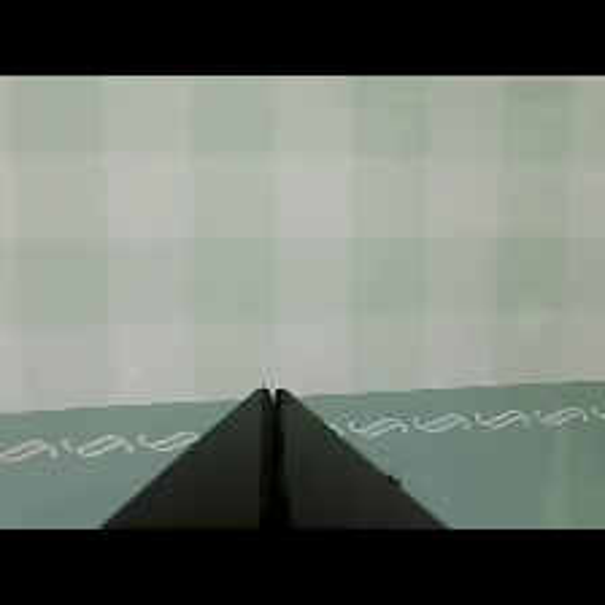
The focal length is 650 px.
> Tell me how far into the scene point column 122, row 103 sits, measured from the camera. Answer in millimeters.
296 mm
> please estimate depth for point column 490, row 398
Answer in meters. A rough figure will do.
0.34 m
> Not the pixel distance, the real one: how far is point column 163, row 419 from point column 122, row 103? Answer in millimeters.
149 mm
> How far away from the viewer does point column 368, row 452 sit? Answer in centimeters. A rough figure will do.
33 cm
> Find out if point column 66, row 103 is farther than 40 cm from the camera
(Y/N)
N
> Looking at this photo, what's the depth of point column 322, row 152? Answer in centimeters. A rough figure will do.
31 cm
